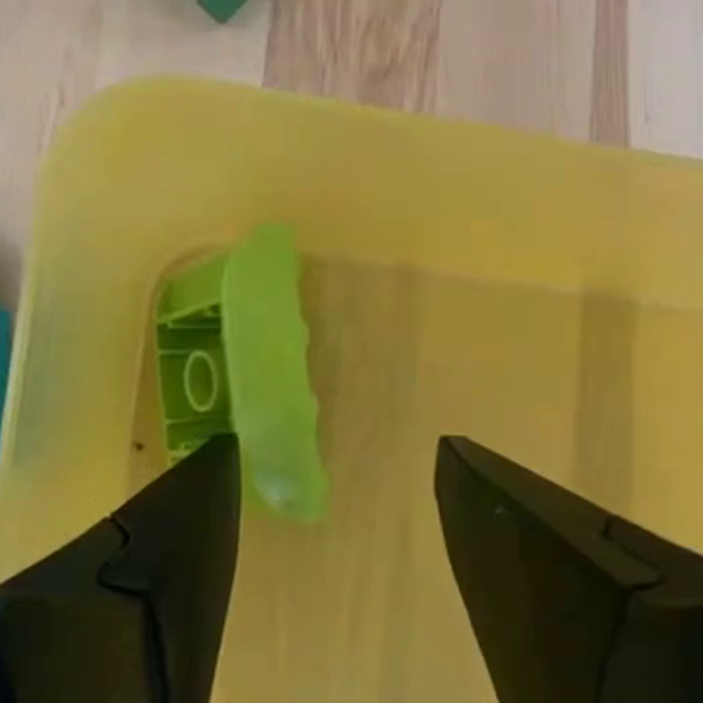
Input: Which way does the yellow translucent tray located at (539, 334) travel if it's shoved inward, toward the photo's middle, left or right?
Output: left
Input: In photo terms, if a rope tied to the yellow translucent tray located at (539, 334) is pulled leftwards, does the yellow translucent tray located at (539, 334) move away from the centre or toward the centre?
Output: toward the centre
